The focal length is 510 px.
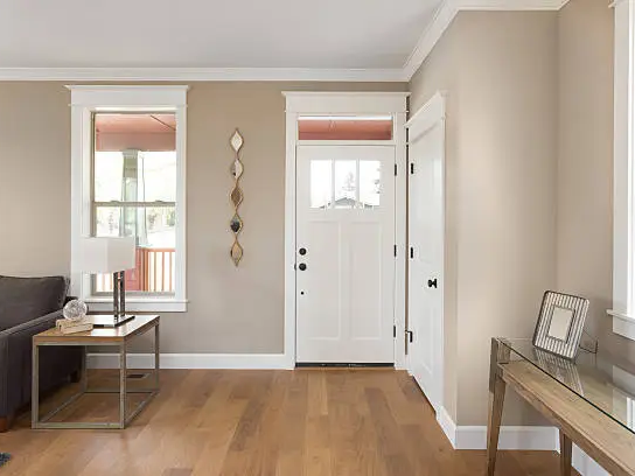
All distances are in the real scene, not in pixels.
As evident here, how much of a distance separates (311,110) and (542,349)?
2813mm

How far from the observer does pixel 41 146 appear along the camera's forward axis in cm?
439

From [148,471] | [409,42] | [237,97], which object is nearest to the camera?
[148,471]

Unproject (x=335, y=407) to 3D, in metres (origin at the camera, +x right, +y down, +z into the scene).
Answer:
(0.13, 1.19, 3.56)

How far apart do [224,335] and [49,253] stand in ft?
5.50

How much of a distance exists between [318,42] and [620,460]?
3.19m

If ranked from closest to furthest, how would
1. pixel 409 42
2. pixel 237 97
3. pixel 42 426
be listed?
pixel 42 426
pixel 409 42
pixel 237 97

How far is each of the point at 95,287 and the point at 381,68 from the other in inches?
125

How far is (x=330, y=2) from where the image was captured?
3069 mm

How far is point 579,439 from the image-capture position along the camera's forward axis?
169 centimetres

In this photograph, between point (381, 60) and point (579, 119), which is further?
point (381, 60)

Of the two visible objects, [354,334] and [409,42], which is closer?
[409,42]

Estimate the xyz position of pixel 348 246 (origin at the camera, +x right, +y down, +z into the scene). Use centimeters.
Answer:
(27, 8, 448)

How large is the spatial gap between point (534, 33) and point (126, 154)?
3436mm

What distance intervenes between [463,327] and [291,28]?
7.40 ft

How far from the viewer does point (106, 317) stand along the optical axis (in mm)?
3771

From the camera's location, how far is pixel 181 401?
3.65 metres

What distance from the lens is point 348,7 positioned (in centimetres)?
314

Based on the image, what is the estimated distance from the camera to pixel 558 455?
9.47 ft

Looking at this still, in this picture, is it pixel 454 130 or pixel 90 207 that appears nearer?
pixel 454 130

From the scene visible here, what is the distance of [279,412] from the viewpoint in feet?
11.4

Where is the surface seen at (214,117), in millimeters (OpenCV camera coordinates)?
(-903, -1055, 4427)

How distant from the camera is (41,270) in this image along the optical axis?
4.39 m
